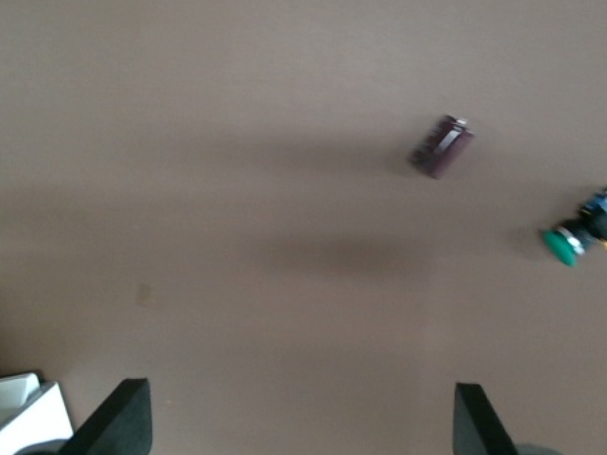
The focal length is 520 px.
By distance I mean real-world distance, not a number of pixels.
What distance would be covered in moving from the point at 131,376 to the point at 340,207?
0.934 ft

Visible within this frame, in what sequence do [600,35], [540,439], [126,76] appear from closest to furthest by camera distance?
1. [600,35]
2. [126,76]
3. [540,439]

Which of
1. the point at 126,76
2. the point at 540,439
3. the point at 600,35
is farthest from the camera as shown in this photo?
the point at 540,439

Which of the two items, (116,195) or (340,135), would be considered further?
(116,195)

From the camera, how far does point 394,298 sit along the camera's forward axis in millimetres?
498

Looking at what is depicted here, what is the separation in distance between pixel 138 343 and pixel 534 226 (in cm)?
40.8

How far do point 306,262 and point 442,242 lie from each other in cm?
13.1

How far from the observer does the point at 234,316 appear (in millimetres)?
525

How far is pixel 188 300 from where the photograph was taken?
1.729ft

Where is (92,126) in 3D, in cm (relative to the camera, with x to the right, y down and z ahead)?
(-19.8, -9.6, 49.6)

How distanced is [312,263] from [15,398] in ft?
1.099

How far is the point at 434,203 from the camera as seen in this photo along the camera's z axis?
0.471 metres

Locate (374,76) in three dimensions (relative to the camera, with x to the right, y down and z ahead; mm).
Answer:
(63, -134, 450)

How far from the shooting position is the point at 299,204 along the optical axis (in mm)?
488

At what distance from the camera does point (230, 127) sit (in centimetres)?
47.9

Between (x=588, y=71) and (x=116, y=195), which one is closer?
(x=588, y=71)

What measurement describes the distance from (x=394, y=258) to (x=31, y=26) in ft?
1.307

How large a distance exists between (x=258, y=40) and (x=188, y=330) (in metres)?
0.291

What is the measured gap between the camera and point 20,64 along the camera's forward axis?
19.34 inches

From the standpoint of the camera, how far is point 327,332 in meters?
0.516

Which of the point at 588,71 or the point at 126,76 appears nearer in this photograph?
the point at 588,71

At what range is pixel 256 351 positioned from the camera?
0.531 meters

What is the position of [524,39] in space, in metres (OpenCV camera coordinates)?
(0.191, -0.163, 0.425)
